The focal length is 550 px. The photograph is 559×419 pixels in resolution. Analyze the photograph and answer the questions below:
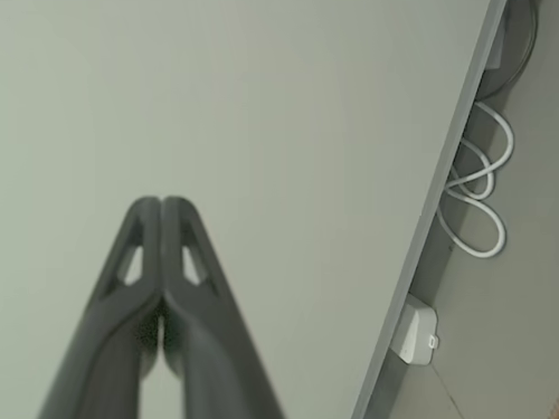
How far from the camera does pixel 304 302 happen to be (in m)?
0.848

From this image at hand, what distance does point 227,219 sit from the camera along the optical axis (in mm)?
743

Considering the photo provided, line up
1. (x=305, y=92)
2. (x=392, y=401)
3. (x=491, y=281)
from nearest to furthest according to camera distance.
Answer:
(x=305, y=92) → (x=491, y=281) → (x=392, y=401)

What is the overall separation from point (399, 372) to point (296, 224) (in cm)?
39.7

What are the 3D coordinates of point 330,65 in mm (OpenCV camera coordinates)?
(58, -174, 678)

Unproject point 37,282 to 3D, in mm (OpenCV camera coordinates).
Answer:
(-338, 104, 722)

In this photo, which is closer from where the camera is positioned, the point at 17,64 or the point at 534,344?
the point at 17,64

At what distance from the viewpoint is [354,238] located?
810mm

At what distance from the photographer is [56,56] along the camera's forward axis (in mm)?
587

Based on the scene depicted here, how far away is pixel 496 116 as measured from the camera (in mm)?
798

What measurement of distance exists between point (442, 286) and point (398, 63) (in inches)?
14.90

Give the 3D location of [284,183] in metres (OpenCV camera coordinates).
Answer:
(0.004, -0.034, 0.741)

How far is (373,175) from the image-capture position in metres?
0.768

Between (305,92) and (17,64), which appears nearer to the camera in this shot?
(17,64)

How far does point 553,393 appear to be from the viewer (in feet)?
2.280

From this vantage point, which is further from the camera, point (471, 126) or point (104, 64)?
point (471, 126)

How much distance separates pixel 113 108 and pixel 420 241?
47.5 cm

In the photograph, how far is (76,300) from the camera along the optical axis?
0.751 metres

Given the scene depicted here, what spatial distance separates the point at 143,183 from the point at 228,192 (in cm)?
11.4

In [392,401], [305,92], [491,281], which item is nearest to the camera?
[305,92]

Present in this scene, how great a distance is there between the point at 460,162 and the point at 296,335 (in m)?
0.355

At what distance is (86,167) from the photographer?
65.9cm

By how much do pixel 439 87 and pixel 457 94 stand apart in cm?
2.7
